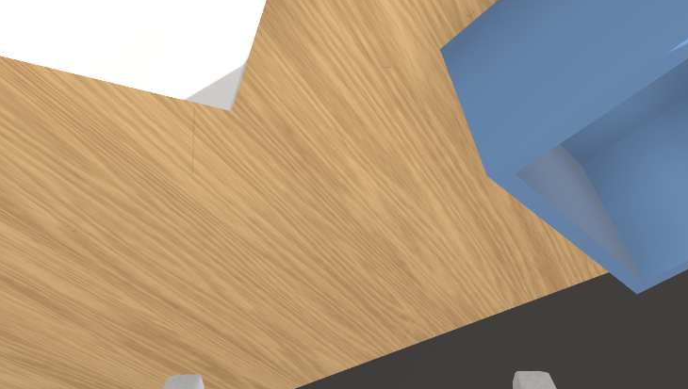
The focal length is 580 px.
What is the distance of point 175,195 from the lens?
0.990ft

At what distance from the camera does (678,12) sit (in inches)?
6.71

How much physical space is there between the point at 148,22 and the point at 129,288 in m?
0.22

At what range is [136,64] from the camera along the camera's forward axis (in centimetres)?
18.7

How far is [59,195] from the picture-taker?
0.966 ft

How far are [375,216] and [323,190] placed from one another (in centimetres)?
3.7

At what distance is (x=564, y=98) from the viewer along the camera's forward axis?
18.8 centimetres

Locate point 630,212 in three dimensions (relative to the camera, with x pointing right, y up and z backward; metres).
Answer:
(0.138, -0.009, -0.276)

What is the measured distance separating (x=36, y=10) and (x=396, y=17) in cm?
13.2

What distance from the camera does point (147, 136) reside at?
10.71 inches

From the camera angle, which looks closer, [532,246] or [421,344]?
[532,246]

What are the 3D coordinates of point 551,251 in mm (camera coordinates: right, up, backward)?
(133, -37, -369)

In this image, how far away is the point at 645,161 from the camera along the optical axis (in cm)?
28.3

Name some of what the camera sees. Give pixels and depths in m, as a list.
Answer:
- bin (642,154): 0.285 m

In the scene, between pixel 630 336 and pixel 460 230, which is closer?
pixel 460 230

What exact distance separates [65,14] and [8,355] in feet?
1.03

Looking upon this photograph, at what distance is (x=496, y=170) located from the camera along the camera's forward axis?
0.20 m

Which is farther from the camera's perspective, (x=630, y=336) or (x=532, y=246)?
(x=630, y=336)
